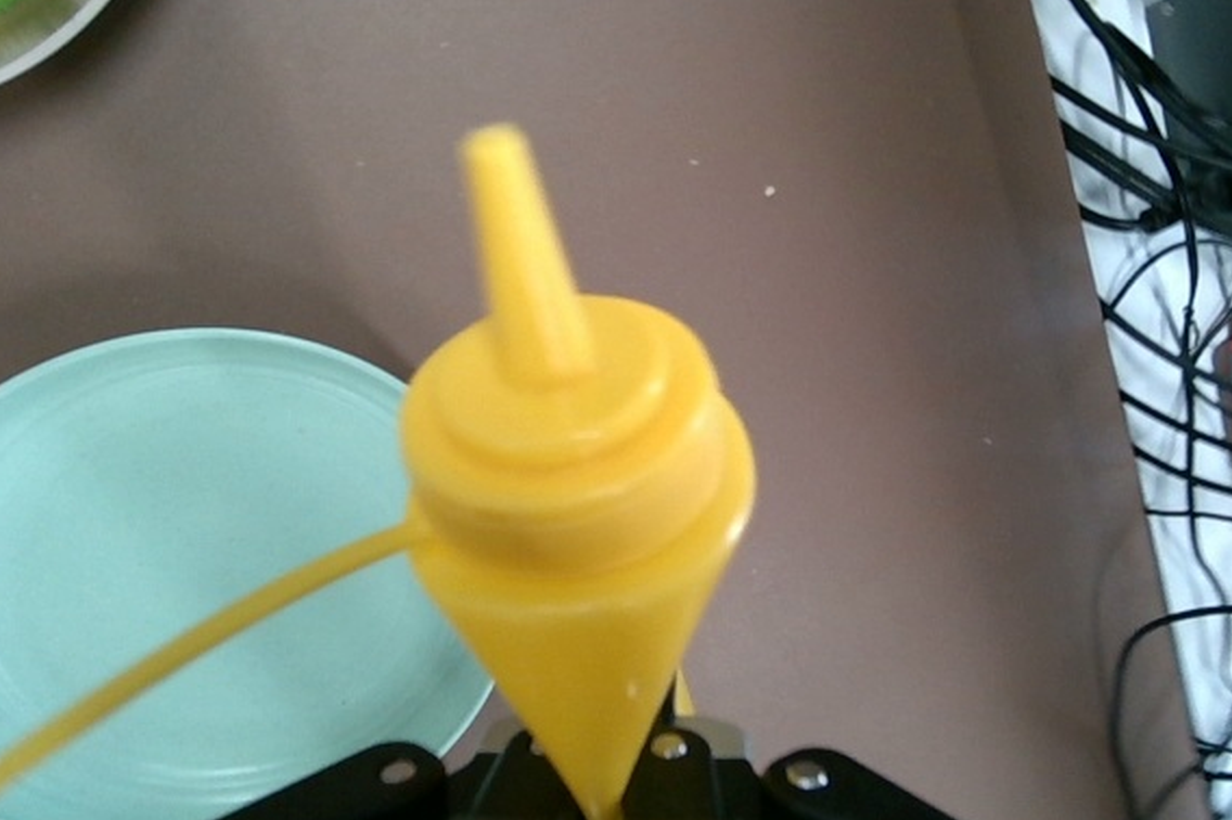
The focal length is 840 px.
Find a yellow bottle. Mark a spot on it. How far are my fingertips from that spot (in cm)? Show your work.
Where the fingertips would meet: pixel (633, 684), depth ~ 16.4 cm
Yellow bottle: pixel (580, 450), depth ~ 13.0 cm
Ahead = object depth - fingertip depth = 13.0 - 16.4 = -3.4 cm
Right of the fingertips ~ -0.6 cm
Down from the fingertips ~ -4.9 cm
Distance = sqrt(ahead**2 + right**2 + down**2) = sqrt((-3.4)**2 + (-0.6)**2 + (-4.9)**2) = 6.0 cm
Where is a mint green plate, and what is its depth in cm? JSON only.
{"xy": [174, 467], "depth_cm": 28.8}
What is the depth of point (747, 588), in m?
0.393
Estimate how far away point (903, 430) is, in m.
0.405
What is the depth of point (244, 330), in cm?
27.0
